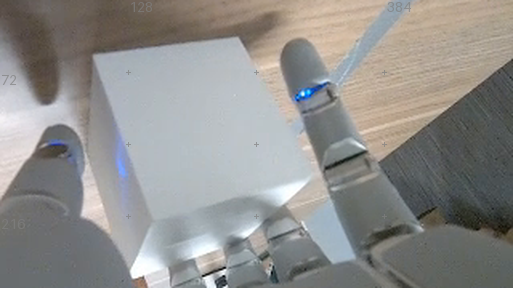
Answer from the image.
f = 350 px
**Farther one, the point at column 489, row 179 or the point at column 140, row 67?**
The point at column 489, row 179 is more distant.

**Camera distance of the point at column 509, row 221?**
Depth: 1.47 m.

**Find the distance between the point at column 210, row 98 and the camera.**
Somewhere near 0.13 m.

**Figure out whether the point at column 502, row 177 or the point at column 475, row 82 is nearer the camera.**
The point at column 475, row 82, I think.

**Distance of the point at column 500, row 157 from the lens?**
I'd estimate 1.48 m.

